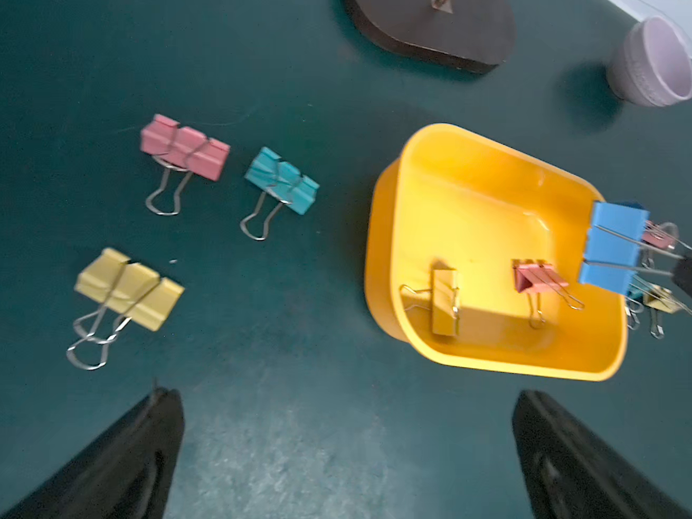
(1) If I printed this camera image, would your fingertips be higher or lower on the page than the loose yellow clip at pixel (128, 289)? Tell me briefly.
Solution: The fingertips are lower in the camera image.
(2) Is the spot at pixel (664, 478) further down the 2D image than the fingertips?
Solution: Yep.
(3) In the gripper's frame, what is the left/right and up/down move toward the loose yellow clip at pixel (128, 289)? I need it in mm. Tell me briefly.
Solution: It's 130 mm left and 45 mm down.
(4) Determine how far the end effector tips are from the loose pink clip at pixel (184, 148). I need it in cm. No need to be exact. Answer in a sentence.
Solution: The straight-line distance between the gripper tips and the loose pink clip at pixel (184, 148) is 20 cm.
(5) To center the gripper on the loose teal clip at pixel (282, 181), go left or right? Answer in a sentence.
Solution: With the gripper as reference, the loose teal clip at pixel (282, 181) sits to the left.
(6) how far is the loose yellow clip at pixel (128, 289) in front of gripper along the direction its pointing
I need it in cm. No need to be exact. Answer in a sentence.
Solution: Along the gripper's pointing direction, the loose yellow clip at pixel (128, 289) lies ahead of the fingertips by 10 cm.
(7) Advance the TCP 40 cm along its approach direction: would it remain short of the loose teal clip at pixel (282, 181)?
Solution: Nope.
